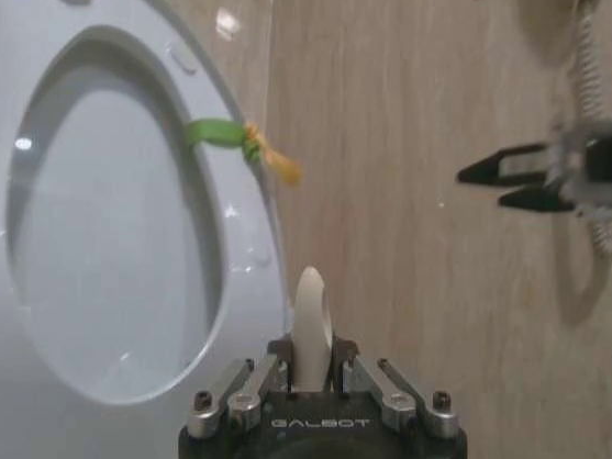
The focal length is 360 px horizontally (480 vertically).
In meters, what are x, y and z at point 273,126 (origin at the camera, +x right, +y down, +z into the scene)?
(-0.095, -0.212, 0.983)

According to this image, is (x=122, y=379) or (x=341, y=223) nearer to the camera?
(x=122, y=379)

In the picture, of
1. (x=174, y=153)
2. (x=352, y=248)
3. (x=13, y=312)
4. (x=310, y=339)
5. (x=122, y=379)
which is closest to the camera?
(x=310, y=339)

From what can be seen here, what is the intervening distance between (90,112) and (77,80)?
0.027 m

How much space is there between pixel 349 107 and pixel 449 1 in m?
0.251

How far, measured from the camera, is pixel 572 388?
486 millimetres

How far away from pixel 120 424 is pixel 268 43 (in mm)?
910

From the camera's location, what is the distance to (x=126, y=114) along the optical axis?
1.384 feet

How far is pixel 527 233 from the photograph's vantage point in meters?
0.553

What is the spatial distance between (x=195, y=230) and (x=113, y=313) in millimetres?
126

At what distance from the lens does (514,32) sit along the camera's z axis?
0.620 metres

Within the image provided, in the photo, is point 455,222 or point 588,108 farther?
point 455,222

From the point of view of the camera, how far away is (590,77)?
524 millimetres

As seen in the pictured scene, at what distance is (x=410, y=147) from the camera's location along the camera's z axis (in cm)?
71.2

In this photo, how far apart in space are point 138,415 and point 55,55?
268mm

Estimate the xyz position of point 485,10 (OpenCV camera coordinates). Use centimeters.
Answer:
(32.6, -30.1, 66.0)

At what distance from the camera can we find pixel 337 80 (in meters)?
0.865

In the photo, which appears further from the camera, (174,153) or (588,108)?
(588,108)

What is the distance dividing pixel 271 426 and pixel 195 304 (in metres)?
0.338

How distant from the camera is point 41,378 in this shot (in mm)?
253

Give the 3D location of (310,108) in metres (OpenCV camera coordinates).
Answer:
(0.007, -0.231, 0.909)

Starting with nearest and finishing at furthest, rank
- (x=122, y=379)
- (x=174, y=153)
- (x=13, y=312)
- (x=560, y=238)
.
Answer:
(x=13, y=312)
(x=122, y=379)
(x=174, y=153)
(x=560, y=238)

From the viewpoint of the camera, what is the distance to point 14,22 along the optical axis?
31.1 centimetres
